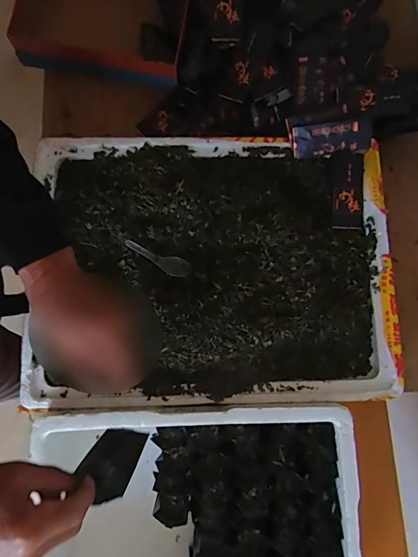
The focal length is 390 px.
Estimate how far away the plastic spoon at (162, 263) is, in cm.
64.0
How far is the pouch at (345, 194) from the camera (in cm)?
67.5
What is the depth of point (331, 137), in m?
0.664
